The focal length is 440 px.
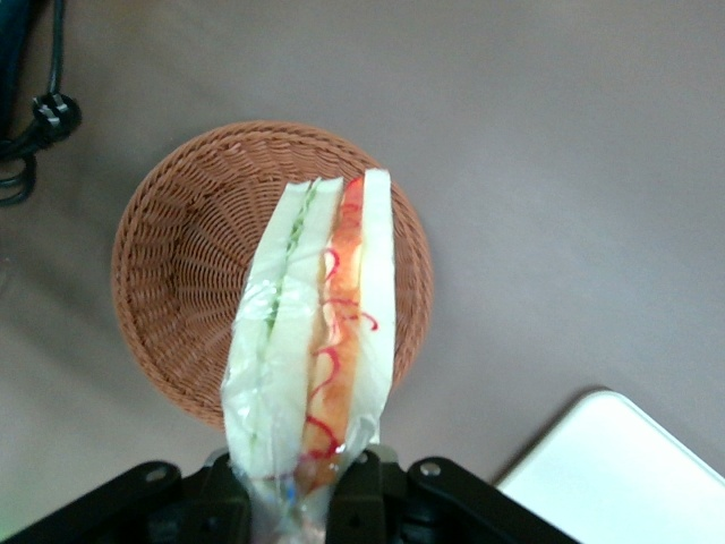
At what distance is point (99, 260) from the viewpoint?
455 millimetres

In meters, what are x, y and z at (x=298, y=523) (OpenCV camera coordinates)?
(-0.015, 0.056, 0.100)

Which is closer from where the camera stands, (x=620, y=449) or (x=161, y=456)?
(x=620, y=449)

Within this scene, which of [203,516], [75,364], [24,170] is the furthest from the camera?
[75,364]

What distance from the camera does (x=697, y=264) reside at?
42.6 cm

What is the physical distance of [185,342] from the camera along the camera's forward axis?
440mm

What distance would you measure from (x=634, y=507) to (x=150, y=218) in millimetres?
568

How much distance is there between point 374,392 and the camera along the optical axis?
117 millimetres

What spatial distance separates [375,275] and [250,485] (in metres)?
0.064

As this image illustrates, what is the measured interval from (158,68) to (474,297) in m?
0.384

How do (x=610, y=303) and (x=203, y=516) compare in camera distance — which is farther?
(x=610, y=303)

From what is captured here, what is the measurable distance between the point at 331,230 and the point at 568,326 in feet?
1.231

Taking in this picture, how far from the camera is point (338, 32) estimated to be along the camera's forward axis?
41.3 cm

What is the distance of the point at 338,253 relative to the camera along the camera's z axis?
13.4 cm

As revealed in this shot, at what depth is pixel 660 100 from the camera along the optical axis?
40.8 centimetres

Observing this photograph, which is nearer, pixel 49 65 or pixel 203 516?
pixel 203 516

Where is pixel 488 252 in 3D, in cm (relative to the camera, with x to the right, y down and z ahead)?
(12.2, -2.5, 43.5)

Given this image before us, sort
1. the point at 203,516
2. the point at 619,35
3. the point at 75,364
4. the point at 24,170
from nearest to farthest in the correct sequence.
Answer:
the point at 203,516 < the point at 619,35 < the point at 24,170 < the point at 75,364

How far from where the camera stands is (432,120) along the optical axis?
42.0 centimetres

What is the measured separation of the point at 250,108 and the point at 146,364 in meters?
0.263

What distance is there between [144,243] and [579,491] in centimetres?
50.5

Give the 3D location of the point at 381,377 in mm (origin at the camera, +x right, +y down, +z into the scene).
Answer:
(4, 27, 119)

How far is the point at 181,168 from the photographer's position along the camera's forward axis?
385 mm
